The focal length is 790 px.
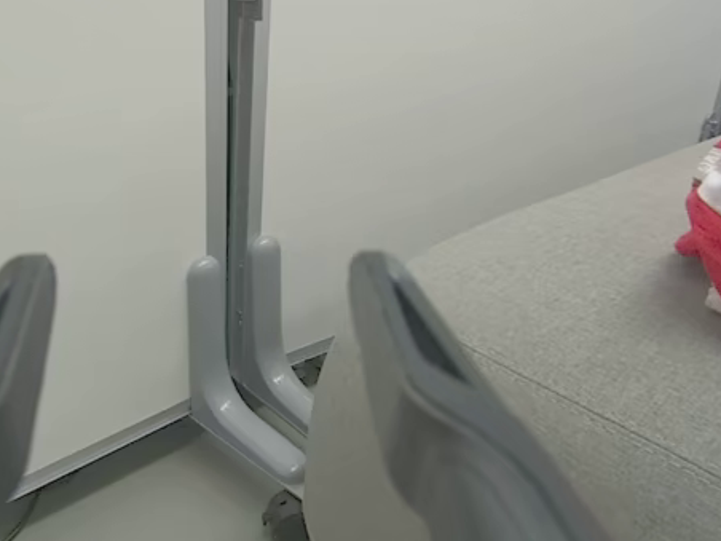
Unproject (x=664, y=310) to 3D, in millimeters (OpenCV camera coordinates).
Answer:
(174, 22, 487)

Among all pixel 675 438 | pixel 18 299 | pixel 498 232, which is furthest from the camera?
pixel 498 232

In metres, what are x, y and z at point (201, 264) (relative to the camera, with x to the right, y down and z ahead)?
(-0.156, -0.006, 0.774)

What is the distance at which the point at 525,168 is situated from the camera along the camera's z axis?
1.17 m

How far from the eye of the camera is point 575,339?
1.556 ft

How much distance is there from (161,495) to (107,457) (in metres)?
0.09

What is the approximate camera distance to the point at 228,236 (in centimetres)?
80.3

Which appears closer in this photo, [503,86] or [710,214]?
[710,214]

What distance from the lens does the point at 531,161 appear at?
46.38 inches

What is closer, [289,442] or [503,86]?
[289,442]

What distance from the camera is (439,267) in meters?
0.57

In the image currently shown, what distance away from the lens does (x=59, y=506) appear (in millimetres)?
791

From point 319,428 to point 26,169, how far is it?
0.31m

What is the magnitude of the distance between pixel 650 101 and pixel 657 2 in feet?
0.57

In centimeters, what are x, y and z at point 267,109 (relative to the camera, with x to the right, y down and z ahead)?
(-9.0, -16.1, 76.7)

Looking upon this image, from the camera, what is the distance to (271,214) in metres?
0.83

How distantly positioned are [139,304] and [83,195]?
0.445 ft

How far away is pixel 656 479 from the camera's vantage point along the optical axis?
1.341 feet

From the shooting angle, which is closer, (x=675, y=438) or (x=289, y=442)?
(x=675, y=438)

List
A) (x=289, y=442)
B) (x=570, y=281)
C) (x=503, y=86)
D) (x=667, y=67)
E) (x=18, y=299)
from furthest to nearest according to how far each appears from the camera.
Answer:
(x=667, y=67), (x=503, y=86), (x=289, y=442), (x=570, y=281), (x=18, y=299)

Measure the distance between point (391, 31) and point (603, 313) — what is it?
47.6cm

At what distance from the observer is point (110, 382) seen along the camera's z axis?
2.451 feet

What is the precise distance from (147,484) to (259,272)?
26.0 cm
